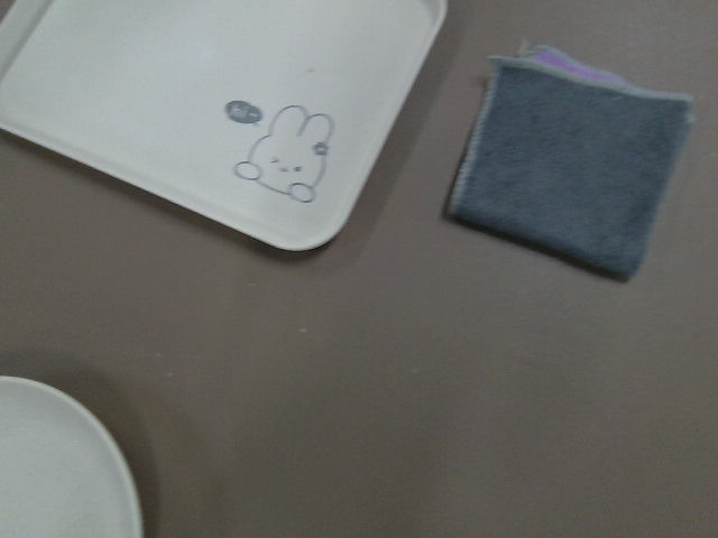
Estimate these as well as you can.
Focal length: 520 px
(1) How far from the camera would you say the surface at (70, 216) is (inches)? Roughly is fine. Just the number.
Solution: 15
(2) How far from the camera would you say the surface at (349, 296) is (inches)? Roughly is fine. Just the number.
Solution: 14
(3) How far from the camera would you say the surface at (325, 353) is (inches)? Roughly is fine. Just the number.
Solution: 13
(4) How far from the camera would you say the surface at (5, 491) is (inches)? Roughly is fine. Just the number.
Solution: 13
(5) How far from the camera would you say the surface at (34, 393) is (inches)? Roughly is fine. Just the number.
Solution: 13
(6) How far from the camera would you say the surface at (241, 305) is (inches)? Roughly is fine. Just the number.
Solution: 14
